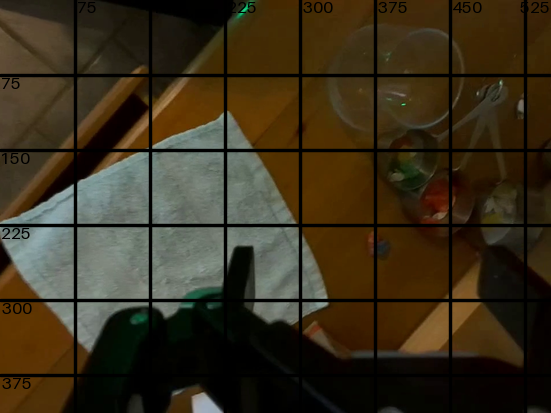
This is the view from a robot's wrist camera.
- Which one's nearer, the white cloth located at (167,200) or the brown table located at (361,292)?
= white cloth
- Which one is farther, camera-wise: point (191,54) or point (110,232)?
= point (191,54)
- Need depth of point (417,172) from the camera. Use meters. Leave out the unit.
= 0.439
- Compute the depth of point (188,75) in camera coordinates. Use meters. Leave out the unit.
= 0.370
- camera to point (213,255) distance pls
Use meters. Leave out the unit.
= 0.412
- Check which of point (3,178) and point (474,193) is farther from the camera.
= point (3,178)
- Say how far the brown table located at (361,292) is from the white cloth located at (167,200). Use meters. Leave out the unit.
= 0.240
